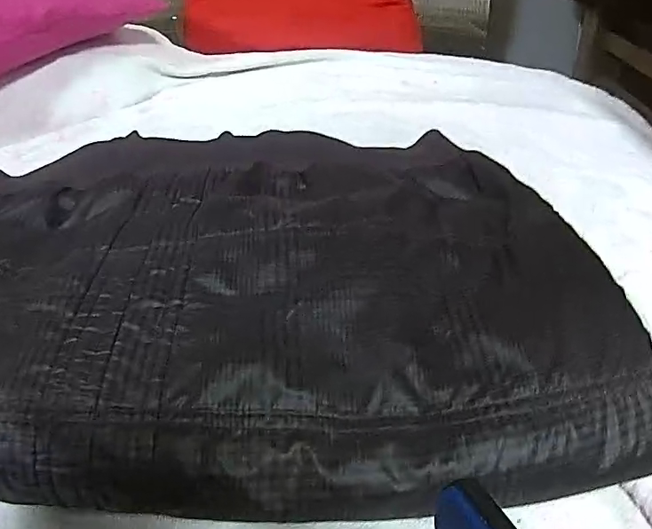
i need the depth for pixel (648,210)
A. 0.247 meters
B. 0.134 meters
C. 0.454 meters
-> C
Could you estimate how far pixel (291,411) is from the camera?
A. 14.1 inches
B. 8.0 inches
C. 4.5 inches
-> B
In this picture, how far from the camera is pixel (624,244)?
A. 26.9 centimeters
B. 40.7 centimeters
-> B
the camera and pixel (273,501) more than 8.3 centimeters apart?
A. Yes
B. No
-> A
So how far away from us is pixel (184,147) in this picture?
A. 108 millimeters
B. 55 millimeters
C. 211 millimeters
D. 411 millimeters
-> D
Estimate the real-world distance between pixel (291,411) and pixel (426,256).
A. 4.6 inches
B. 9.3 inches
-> A
